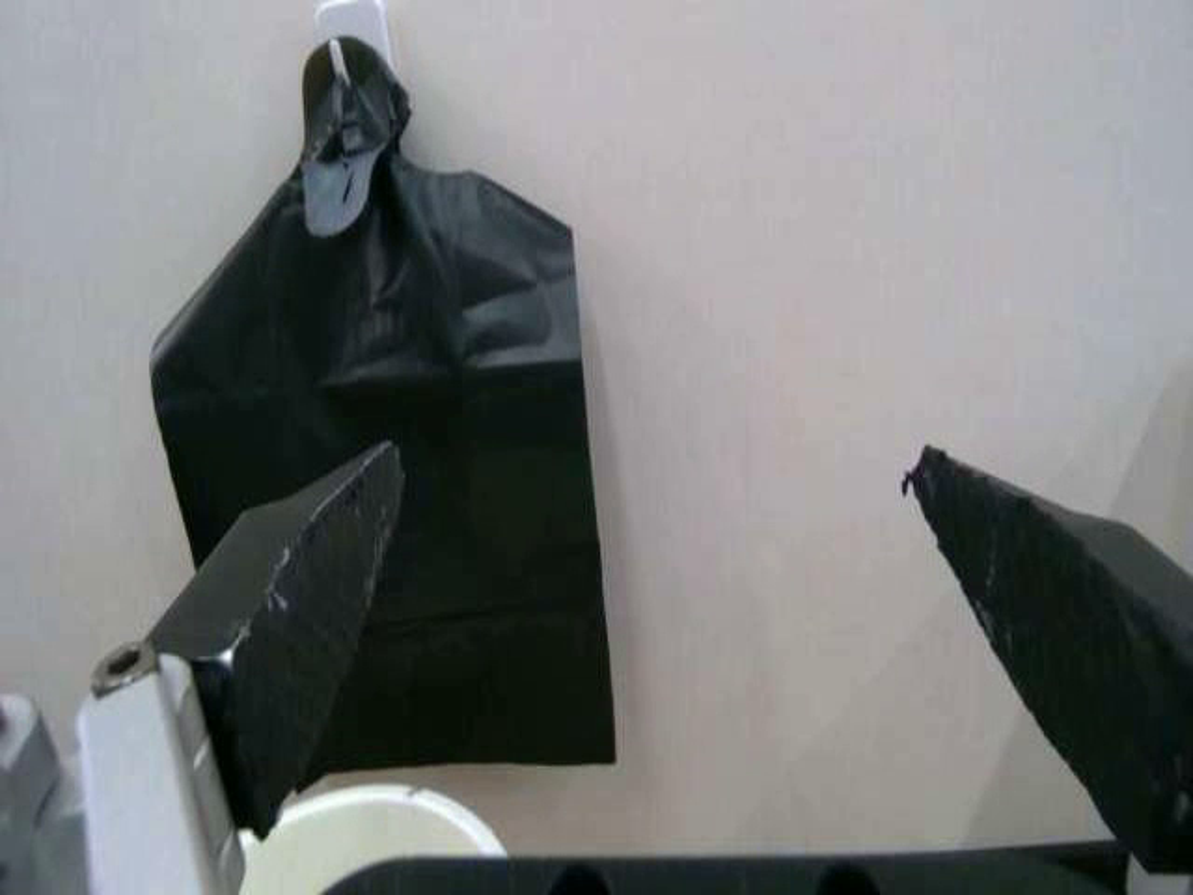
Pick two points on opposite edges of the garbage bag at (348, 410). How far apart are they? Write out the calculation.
True size: about 30.1 cm
Edge pixels: (161, 427), (582, 390)
Size in the image = sqrt((582 - 161)^2 + (427 - 390)^2) = 423 px
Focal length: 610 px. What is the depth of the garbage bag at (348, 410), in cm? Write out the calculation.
Distance from the camera = focal length * true size / size in the image = 610 * 30.1 / 423 = 43.4 cm
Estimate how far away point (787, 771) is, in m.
0.55
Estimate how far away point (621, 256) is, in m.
0.46
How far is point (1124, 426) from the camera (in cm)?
46.2
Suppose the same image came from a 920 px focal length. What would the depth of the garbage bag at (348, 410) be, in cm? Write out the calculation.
Distance from the camera = focal length * true size / size in the image = 920 * 30.1 / 423 = 65.5 cm
